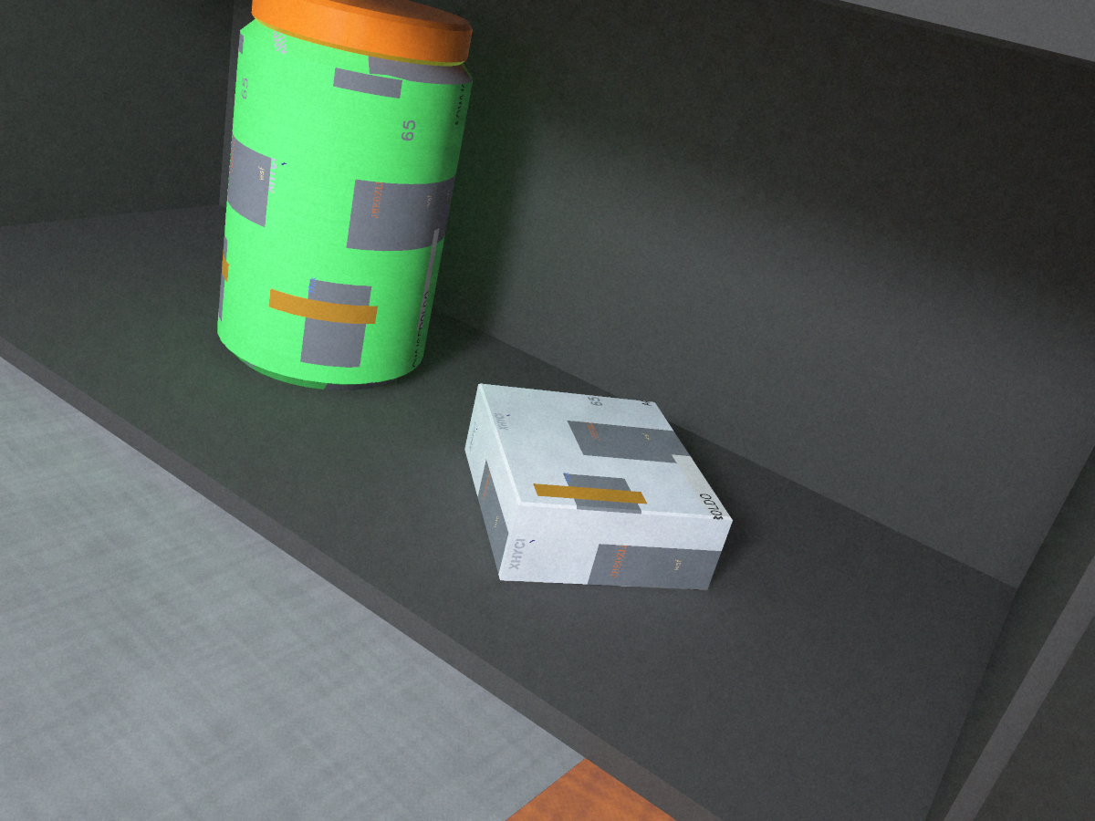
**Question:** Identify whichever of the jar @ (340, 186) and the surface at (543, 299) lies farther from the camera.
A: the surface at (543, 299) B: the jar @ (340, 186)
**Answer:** A

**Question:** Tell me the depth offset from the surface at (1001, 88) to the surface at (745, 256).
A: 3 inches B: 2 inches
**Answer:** A

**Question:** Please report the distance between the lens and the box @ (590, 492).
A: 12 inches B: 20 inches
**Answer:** A

